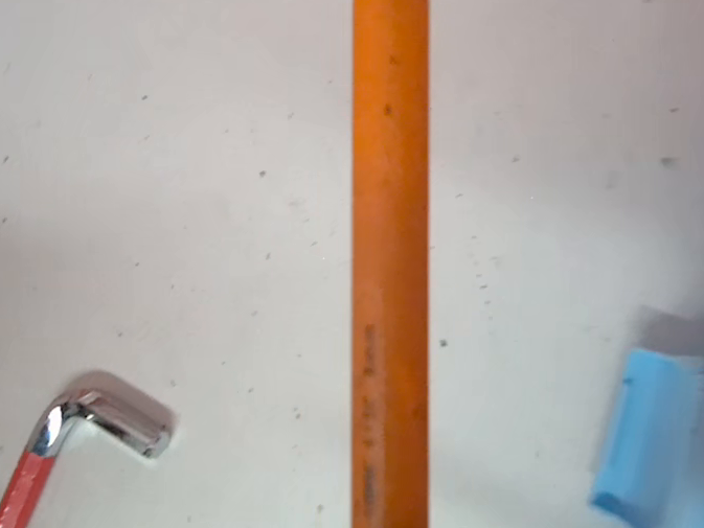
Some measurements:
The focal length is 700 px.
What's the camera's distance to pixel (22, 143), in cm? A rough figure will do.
About 31 cm
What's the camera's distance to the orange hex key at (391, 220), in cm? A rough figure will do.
About 9 cm
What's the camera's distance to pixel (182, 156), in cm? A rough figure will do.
About 29 cm
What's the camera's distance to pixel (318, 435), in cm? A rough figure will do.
About 25 cm
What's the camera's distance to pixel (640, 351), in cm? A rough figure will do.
About 22 cm
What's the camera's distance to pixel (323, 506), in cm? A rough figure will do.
About 25 cm
